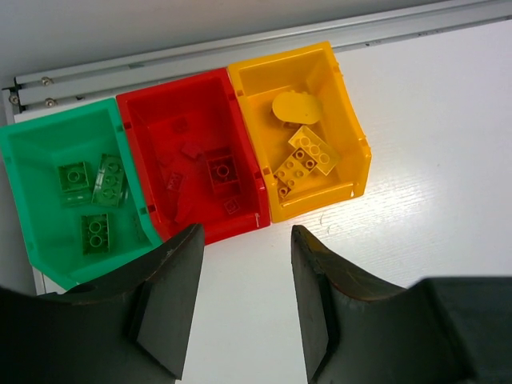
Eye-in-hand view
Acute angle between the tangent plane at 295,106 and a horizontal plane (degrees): 3
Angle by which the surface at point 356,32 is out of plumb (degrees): 75
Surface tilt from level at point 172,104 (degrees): 89
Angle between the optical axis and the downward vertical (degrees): 7
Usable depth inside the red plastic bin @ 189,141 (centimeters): 7.2
